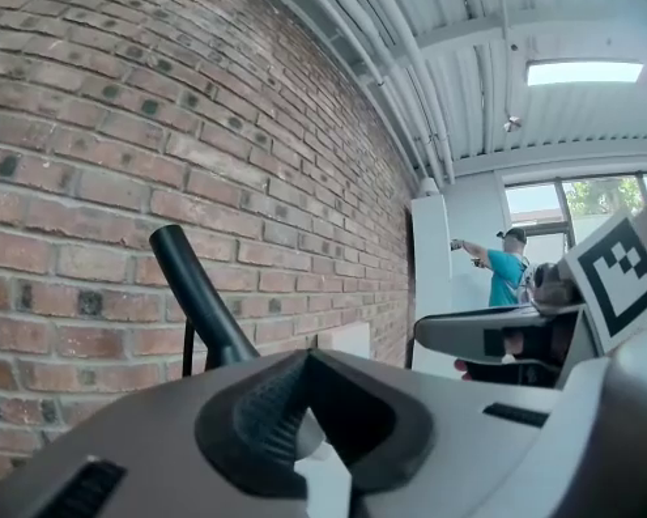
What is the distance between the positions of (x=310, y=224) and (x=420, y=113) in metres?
1.439

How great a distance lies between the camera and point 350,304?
751 mm

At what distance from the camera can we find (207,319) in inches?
7.32

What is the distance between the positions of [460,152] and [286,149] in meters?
2.760

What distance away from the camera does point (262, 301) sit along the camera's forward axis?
42.8cm

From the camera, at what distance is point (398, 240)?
133.1cm

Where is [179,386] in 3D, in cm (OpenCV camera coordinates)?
(-5.6, 5.1, 5.9)

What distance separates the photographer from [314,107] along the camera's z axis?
2.101ft

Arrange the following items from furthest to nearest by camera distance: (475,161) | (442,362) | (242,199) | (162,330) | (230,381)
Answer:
1. (475,161)
2. (442,362)
3. (242,199)
4. (162,330)
5. (230,381)

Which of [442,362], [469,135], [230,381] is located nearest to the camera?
[230,381]

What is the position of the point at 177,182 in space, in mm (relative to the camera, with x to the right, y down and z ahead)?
(-258, -137, 284)

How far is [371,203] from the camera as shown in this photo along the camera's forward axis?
988 millimetres

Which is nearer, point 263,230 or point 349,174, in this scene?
point 263,230

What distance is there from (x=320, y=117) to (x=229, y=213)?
577mm

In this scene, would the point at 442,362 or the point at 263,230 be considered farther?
the point at 442,362

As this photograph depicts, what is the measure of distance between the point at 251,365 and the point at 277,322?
397 millimetres

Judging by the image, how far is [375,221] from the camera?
1.016 metres

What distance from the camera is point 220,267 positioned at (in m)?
0.351

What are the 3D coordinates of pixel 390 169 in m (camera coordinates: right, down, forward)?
(0.495, -0.653, 1.351)

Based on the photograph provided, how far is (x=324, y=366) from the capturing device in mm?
91

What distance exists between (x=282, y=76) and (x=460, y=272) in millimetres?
2506

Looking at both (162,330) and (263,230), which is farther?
(263,230)

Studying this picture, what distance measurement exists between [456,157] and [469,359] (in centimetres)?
312.3
